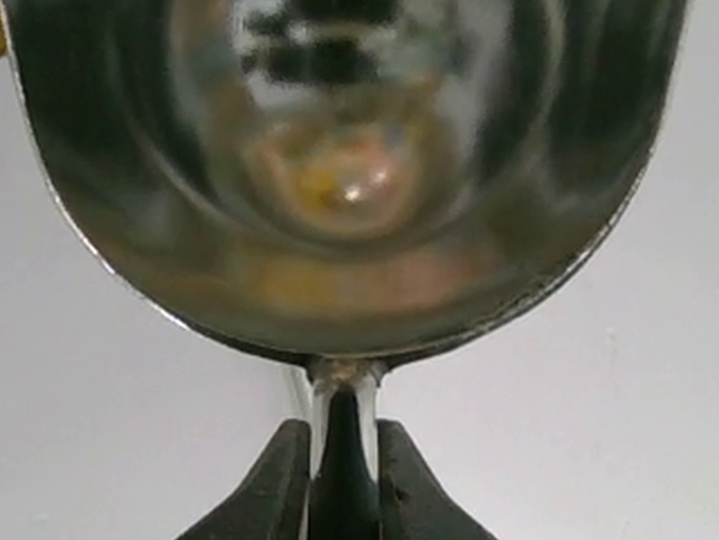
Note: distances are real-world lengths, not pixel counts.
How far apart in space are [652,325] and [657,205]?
0.07m

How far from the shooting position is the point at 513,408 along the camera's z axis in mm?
590

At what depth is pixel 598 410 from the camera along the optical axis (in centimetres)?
53.5

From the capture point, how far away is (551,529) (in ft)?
1.95

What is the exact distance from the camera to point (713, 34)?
0.42 meters

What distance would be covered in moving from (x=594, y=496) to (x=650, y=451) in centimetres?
6.1

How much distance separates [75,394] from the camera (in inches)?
24.24

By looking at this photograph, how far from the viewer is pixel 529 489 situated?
23.71 inches

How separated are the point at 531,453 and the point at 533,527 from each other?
0.193 ft

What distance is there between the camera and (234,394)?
0.70 meters

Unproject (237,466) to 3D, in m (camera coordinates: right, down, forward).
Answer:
(-0.098, 0.157, 0.697)

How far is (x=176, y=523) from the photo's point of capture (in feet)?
2.18

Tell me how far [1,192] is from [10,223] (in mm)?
21

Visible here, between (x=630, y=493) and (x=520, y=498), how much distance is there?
3.79 inches

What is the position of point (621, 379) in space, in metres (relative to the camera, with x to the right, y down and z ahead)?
(0.154, 0.064, 0.515)

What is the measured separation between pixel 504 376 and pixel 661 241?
0.527 ft

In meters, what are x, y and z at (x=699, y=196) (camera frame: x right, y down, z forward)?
(0.172, -0.037, 0.444)

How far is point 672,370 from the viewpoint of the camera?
1.596 ft
